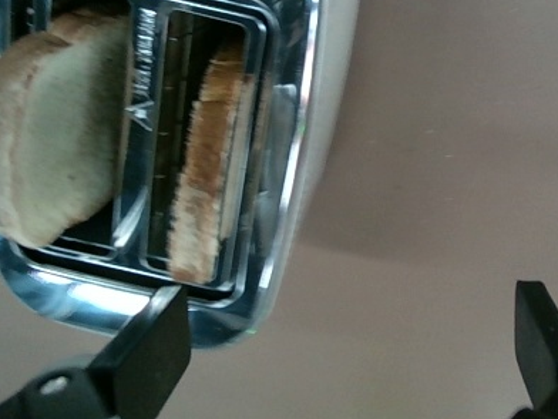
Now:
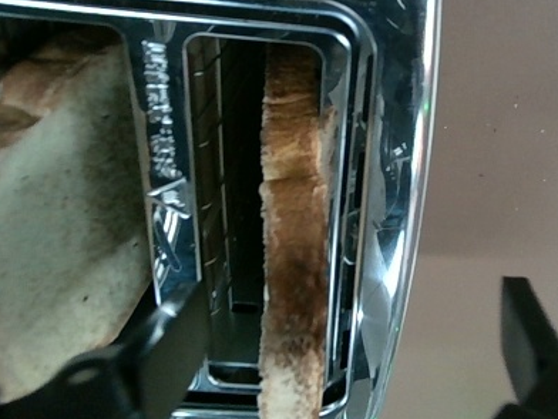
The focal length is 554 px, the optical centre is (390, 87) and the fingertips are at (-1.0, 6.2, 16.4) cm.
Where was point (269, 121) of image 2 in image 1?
[212, 72]
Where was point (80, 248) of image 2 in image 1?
[76, 141]
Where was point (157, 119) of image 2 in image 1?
[142, 58]
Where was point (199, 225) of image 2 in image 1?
[157, 143]
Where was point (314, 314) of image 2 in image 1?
[213, 180]
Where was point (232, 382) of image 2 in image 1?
[161, 269]
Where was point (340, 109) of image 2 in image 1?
[255, 68]
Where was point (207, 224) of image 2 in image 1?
[162, 150]
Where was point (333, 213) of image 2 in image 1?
[238, 127]
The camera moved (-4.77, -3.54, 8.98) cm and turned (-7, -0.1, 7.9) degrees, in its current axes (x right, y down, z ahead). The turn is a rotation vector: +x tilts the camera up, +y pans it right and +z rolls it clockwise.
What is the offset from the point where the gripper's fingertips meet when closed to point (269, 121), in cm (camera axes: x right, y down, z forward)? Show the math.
Same point in image 1: (212, 72)
Lens distortion: small
Corrected for the turn = (212, 72) rotated by (7, 0.1, -7.9) degrees = (207, 29)
Disparity in y = 29 - 121 = -92 px
Pixels from centre = 29 - 87 = -58 px
Depth = (focal length × move down - pixels from centre × move ahead) / disparity = (554 × (-3.54) - (-58) × 8.98) / (-92) = (-1961.16 - (-520.84)) / (-92) = -1440.32 / (-92) = 15.7 cm
Right of the camera = (x - centre x) × depth / focal length = (269 - 390) × 15.7 / 554 = -3.4 cm
Down from the camera = (y - centre y) × depth / focal length = (121 - 87) × 15.7 / 554 = 1.0 cm
Offset = (right, down, depth) - fingertips = (-3.4, 1.0, 15.7) - (-1.0, 6.2, 16.4) = (-2.4, -5.2, -0.7) cm
Would closing now pinch that exact spot? no
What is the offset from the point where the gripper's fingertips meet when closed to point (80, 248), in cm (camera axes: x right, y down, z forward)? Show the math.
Same point in image 1: (76, 141)
Lens distortion: small
Corrected for the turn = (76, 141) rotated by (7, 0.1, -7.9) degrees = (86, 115)
Disparity in y = 115 - 248 = -133 px
Pixels from centre = 115 - 87 = 28 px
Depth = (focal length × move down - pixels from centre × move ahead) / disparity = (554 × (-3.54) - 28 × 8.98) / (-133) = (-1961.16 - 251.44) / (-133) = -2212.6 / (-133) = 16.6 cm
Right of the camera = (x - centre x) × depth / focal length = (80 - 390) × 16.6 / 554 = -9.3 cm
Down from the camera = (y - centre y) × depth / focal length = (248 - 87) × 16.6 / 554 = 4.8 cm
Offset = (right, down, depth) - fingertips = (-9.3, 4.8, 16.6) - (-1.0, 6.2, 16.4) = (-8.3, -1.4, 0.2) cm
Would closing now pinch that exact spot? no
